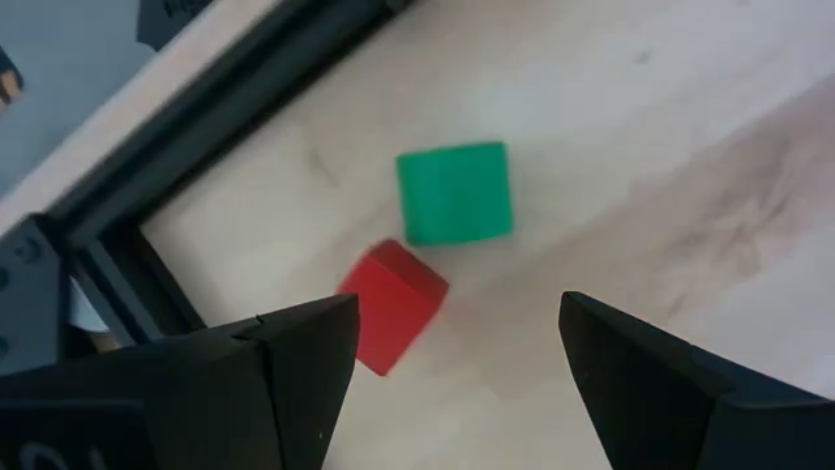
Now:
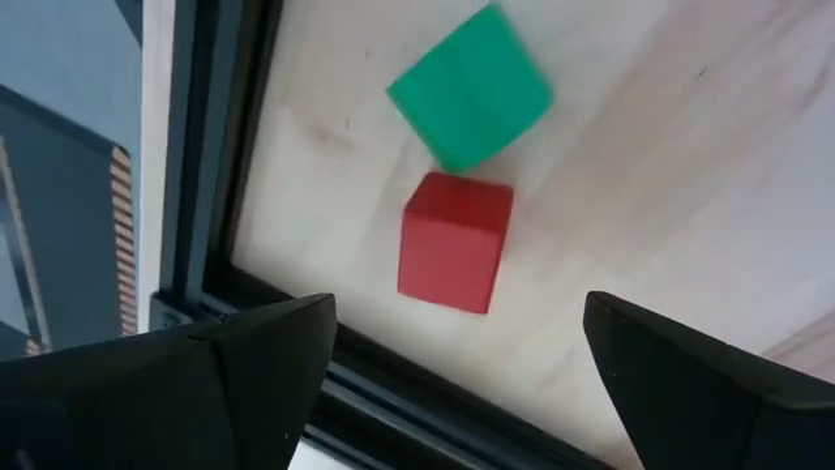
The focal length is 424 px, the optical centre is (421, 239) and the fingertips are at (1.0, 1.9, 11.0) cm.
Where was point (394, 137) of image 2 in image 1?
[376, 195]
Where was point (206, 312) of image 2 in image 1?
[81, 261]
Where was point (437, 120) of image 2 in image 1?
[426, 199]
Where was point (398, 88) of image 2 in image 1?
[410, 162]
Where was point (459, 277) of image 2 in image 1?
[381, 332]
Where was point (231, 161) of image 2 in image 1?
[213, 147]
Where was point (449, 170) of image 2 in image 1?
[410, 242]
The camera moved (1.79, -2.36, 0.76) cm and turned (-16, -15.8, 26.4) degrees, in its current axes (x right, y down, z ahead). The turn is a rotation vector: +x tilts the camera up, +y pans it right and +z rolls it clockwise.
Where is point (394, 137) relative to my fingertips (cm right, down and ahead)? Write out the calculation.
In image 1: (376, 195)
Lens distortion: small
Without the rotation = (376, 195) rotated by (16, 15.8, -26.4) degrees = (447, 71)
Parallax in y = 71 - 137 = -66 px
Pixels from centre = 71 - 239 = -168 px
Depth = (focal length * move down - pixels from centre * move ahead) / parallax = (424 * (-2.36) - (-168) * 0.76) / (-66) = (-1000.64 - (-127.68)) / (-66) = -872.96 / (-66) = 13.2 cm
Right of the camera = (x - centre x) * depth / focal length = (394 - 421) * 13.2 / 424 = -0.8 cm
Down from the camera = (y - centre y) * depth / focal length = (137 - 239) * 13.2 / 424 = -3.2 cm
From the fingertips = (right, down, depth) - fingertips = (-0.8, -3.2, 13.2) - (1.0, 1.9, 11.0) = (-1.8, -5.1, 2.2) cm
Would the fingertips close on that exact spot? no
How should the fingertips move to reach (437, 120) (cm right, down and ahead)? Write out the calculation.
In image 1: (426, 199)
Lens distortion: small
Without the rotation = (426, 199) rotated by (16, 15.8, -26.4) degrees = (497, 46)
Parallax in y = 46 - 120 = -74 px
Pixels from centre = 46 - 239 = -193 px
Depth = (focal length * move down - pixels from centre * move ahead) / parallax = (424 * (-2.36) - (-193) * 0.76) / (-74) = (-1000.64 - (-146.68)) / (-74) = -853.96 / (-74) = 11.5 cm
Right of the camera = (x - centre x) * depth / focal length = (437 - 421) * 11.5 / 424 = 0.4 cm
Down from the camera = (y - centre y) * depth / focal length = (120 - 239) * 11.5 / 424 = -3.2 cm
From the fingertips = (right, down, depth) - fingertips = (0.4, -3.2, 11.5) - (1.0, 1.9, 11.0) = (-0.6, -5.1, 0.5) cm
Would the fingertips close on that exact spot? no
